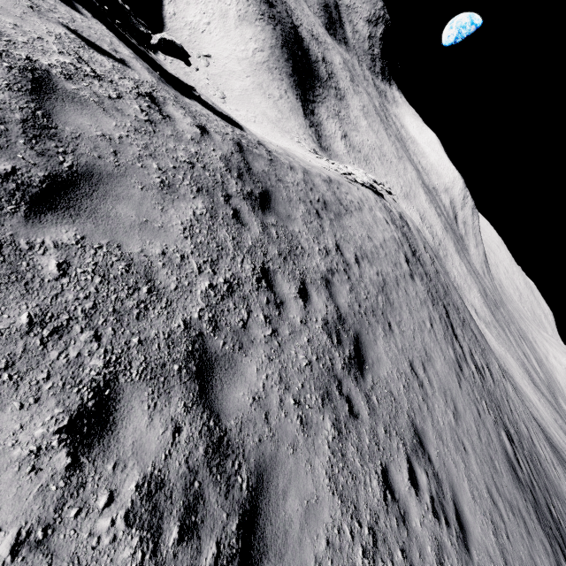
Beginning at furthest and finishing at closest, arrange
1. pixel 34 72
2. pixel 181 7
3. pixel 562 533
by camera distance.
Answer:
pixel 181 7
pixel 562 533
pixel 34 72

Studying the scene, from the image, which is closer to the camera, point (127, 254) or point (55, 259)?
point (55, 259)

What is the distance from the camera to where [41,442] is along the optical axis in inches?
81.6

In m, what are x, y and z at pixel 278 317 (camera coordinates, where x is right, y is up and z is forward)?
(-0.08, -0.58, 4.81)

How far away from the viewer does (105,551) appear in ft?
6.73

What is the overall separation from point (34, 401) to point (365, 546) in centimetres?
436

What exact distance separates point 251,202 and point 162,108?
2400 millimetres

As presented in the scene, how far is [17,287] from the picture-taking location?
2404 millimetres

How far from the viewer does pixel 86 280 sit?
2838 millimetres

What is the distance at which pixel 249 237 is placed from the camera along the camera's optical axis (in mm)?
5344

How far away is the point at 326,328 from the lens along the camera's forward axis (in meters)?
5.81

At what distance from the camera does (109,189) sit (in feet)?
11.7

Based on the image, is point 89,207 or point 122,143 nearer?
point 89,207

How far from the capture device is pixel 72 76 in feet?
13.6

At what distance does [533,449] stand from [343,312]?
60.8ft

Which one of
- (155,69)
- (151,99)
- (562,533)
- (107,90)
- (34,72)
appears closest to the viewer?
(34,72)

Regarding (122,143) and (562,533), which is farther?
(562,533)

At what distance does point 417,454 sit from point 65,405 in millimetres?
6623

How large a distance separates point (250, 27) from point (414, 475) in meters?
79.4

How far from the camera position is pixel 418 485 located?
556 centimetres

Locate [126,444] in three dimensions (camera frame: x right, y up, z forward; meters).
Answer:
(-1.35, -1.39, 2.44)

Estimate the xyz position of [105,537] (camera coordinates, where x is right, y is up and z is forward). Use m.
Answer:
(-1.31, -1.87, 2.08)

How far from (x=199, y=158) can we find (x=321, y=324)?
13.1 feet
